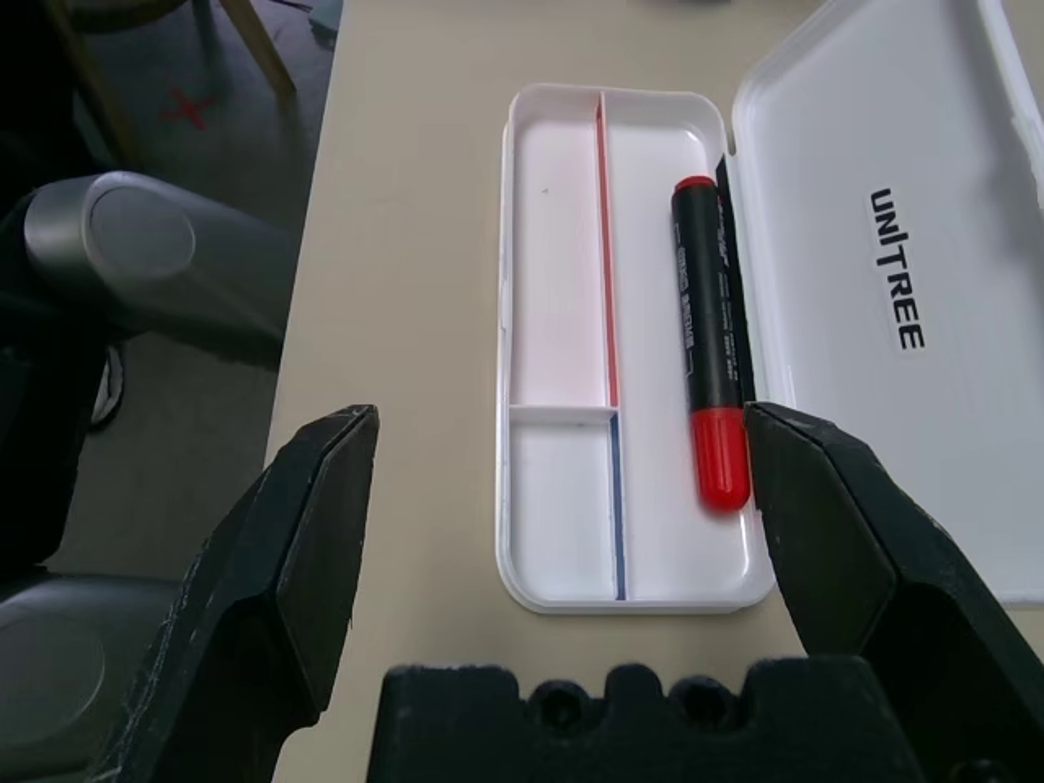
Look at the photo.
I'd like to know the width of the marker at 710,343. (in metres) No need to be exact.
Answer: 0.02 m.
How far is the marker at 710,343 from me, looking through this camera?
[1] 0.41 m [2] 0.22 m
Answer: 2
